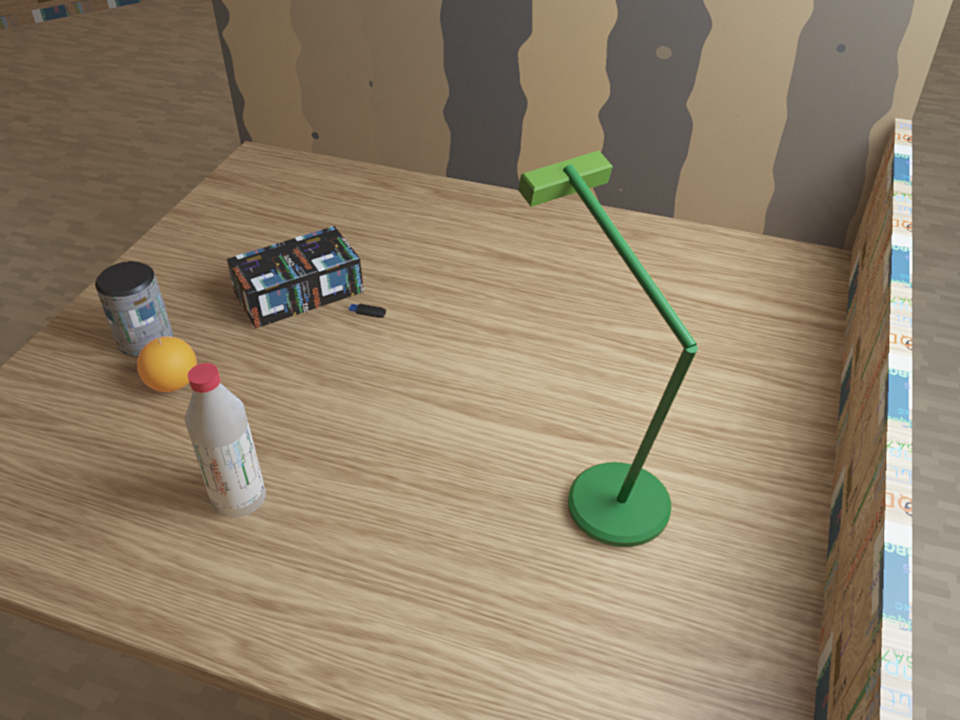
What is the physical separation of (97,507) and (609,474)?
583 millimetres

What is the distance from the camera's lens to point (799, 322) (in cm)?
126.3

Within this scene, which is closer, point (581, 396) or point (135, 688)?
point (581, 396)

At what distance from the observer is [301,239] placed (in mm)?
1308

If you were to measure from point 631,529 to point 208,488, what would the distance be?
464mm

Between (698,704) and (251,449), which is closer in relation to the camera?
(698,704)

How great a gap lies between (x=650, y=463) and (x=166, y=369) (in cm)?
60.2

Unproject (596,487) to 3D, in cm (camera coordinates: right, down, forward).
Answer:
(13.1, 14.4, 102.5)

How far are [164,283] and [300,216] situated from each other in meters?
0.248

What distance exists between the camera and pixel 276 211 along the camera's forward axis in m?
1.476

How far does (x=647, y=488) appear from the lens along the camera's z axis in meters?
1.023

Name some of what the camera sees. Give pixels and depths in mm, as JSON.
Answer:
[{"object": "USB stick", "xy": [368, 310], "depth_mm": 1271}, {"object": "box", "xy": [295, 276], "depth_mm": 1243}]

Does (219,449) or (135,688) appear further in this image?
(135,688)

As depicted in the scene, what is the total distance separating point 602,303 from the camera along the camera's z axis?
4.254 feet

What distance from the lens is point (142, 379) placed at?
1142 mm

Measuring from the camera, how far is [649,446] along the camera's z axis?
912 mm

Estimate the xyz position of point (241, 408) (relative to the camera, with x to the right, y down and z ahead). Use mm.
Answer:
(-249, 51, 949)

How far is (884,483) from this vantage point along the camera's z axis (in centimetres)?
77.3
